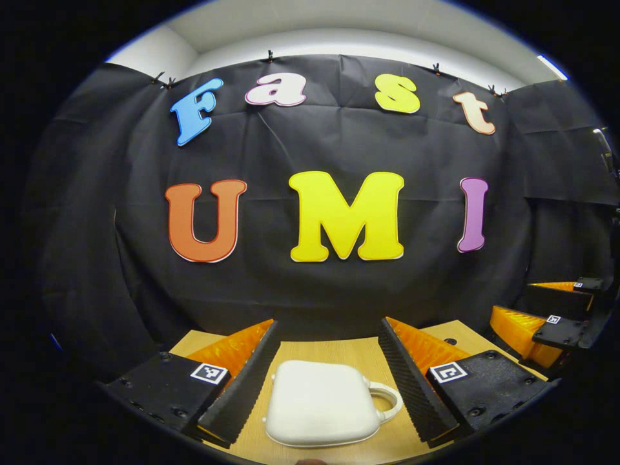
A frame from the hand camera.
sensor-to-point at (491, 223) distance	51.4 cm.
the wooden table @ (335, 352) depth estimate	57.9 cm.
the point at (352, 241) camera distance	54.6 cm.
the point at (164, 174) distance from lens	56.1 cm.
the point at (210, 130) distance from viewpoint	53.9 cm.
the point at (202, 146) distance from lens	54.5 cm.
